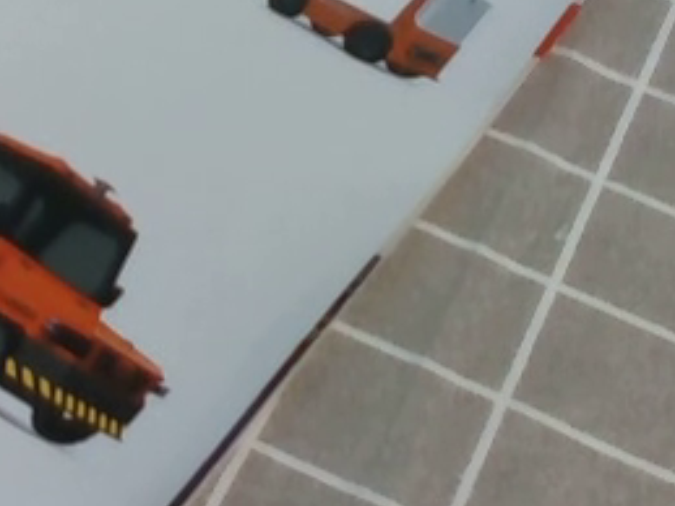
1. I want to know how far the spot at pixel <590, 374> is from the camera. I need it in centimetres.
37.8 cm
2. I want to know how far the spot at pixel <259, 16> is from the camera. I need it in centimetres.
42.4 cm
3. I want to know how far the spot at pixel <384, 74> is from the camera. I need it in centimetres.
42.0 cm
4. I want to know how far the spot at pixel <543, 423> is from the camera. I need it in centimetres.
36.7 cm
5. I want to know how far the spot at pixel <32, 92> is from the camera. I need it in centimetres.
39.3 cm
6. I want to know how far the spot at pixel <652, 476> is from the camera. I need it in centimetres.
36.5 cm
